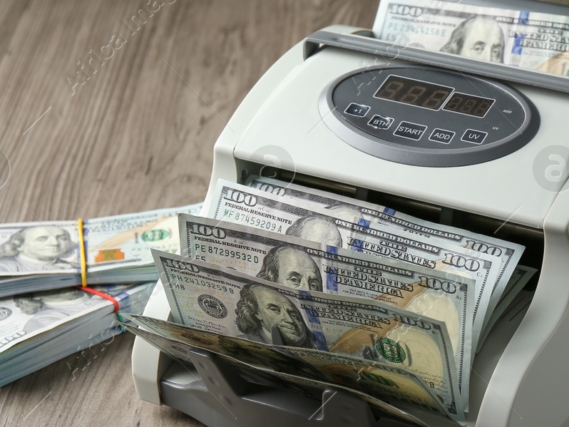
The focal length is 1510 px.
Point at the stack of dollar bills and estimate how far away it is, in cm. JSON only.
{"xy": [336, 293], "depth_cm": 67.3}
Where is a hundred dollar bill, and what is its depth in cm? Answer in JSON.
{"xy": [306, 365], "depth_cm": 69.9}
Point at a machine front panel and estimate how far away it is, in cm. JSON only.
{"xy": [428, 115], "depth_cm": 73.1}
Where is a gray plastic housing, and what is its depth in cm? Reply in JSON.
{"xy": [534, 348], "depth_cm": 68.4}
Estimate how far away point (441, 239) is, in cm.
70.6
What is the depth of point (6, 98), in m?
1.049
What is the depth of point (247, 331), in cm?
71.1
